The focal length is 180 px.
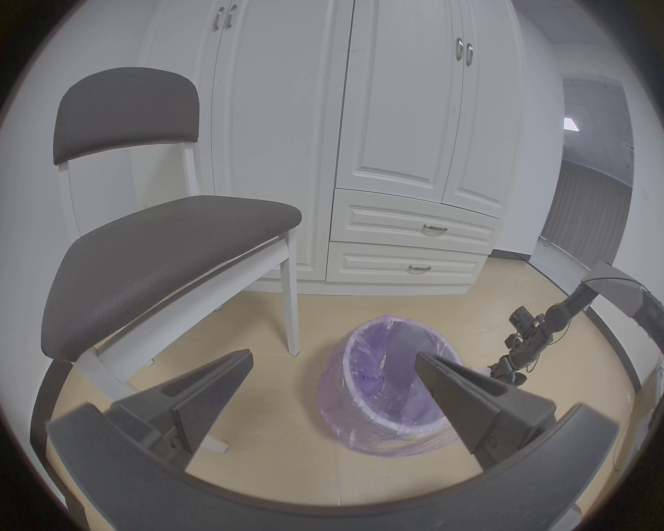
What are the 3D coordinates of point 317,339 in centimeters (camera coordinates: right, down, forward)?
(-4.9, 24.9, 58.1)

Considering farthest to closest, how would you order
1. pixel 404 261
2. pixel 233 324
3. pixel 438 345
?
pixel 404 261 → pixel 233 324 → pixel 438 345

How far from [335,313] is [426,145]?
686mm

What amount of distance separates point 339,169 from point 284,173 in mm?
168

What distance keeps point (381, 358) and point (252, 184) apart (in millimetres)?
604

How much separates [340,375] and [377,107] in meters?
0.674

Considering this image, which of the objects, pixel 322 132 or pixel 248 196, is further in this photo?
pixel 248 196

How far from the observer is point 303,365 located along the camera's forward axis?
49.3cm

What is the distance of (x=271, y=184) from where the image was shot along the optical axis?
0.517 meters

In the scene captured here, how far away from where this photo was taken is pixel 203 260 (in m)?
0.151

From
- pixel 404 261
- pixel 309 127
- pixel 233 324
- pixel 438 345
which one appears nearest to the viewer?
pixel 438 345

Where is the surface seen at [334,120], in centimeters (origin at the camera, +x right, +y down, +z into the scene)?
(0.8, -42.3, 43.0)

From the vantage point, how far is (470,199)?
1.879 ft

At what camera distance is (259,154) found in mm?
464

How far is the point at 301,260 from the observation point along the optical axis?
67.2 cm

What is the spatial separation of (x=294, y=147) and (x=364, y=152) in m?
0.209

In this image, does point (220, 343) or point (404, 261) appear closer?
point (220, 343)

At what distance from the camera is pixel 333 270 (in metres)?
0.703

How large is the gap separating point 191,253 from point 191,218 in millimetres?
126

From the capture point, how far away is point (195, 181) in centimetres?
40.2

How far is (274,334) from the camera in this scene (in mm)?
577

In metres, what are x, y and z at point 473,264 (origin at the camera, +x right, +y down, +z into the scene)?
(0.699, -0.006, 0.742)

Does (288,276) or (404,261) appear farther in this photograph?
(404,261)
